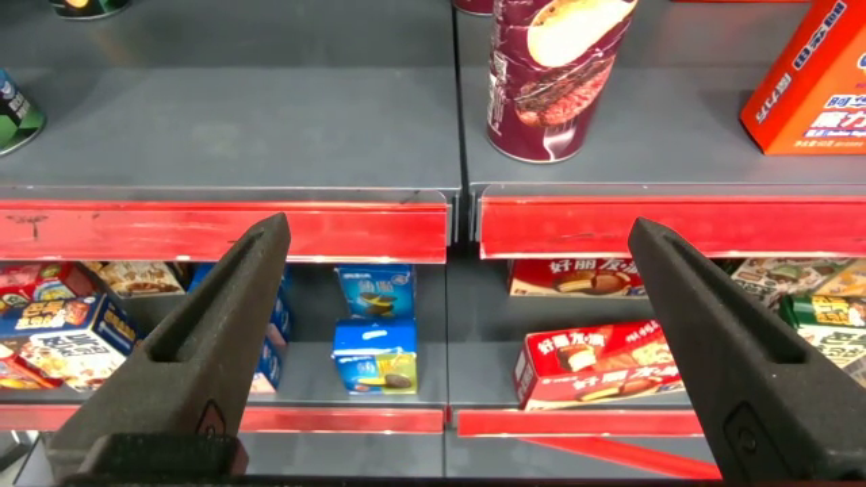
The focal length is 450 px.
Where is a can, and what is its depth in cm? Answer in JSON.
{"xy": [558, 35], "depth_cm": 22.9}
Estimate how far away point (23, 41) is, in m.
0.38
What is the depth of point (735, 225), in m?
0.27
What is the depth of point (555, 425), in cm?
53.6
